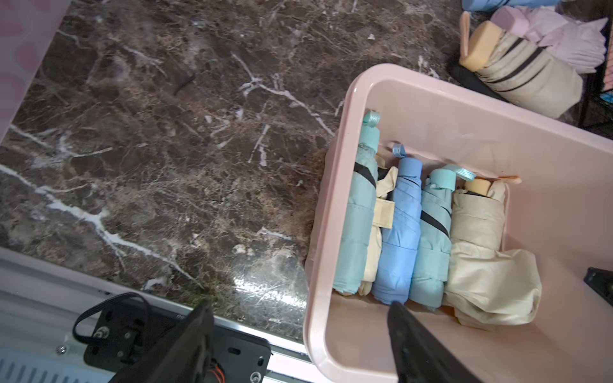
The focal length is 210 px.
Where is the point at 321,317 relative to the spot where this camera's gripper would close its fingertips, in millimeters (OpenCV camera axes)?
(14, 27, 46)

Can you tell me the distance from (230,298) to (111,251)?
15.0cm

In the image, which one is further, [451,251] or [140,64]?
[140,64]

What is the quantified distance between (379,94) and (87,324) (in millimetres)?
384

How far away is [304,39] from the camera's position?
0.302 metres

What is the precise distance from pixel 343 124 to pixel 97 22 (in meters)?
0.335

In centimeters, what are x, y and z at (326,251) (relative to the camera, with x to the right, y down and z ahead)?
(1.8, 3.8, 14.5)

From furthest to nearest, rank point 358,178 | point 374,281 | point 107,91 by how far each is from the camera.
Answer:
1. point 107,91
2. point 374,281
3. point 358,178

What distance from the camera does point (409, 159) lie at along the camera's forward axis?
250 mm

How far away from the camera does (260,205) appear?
0.926 ft

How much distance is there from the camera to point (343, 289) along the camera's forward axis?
192 mm

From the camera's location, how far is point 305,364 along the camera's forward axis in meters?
0.279

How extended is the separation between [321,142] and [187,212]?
19.4 centimetres

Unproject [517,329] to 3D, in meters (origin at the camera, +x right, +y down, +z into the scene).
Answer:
(0.245, 0.145, 0.240)

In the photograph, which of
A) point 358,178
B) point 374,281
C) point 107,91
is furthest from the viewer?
point 107,91

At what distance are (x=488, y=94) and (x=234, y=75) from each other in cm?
36.6

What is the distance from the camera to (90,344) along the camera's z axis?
8.99 inches

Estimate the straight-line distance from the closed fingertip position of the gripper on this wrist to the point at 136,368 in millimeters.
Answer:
58

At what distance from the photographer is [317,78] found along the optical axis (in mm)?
302

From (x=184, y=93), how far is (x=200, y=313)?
0.273m

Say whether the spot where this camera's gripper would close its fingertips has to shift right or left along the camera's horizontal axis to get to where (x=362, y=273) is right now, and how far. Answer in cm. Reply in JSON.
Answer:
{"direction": "right", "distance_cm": 5.8}

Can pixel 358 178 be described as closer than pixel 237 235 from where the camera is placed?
Yes

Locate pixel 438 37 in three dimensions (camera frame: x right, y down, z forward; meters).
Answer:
(0.219, -0.226, 0.335)

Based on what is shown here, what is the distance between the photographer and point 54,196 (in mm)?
247

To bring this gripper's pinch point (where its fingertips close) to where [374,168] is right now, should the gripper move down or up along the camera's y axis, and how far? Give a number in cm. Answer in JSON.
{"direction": "up", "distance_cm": 7.2}

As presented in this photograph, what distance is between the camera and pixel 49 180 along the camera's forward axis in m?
0.247

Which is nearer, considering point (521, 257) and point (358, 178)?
point (358, 178)
